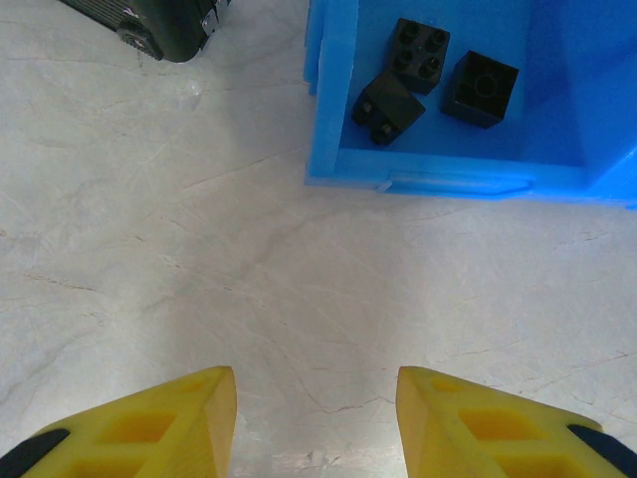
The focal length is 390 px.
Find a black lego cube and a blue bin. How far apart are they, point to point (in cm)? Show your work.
Black lego cube: at (483, 82), depth: about 22.3 cm
Blue bin: at (562, 144), depth: about 20.7 cm
Offset in the image plane: about 5.4 cm
Depth offset = 22.3 - 20.7 = 1.6 cm
Total distance = sqrt(offset in the image plane^2 + depth offset^2) = sqrt(5.4^2 + 1.6^2) = 5.6 cm
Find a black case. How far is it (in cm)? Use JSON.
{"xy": [171, 30], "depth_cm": 18.4}
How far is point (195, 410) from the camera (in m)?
0.068
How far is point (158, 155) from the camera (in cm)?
23.2
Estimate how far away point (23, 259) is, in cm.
22.4
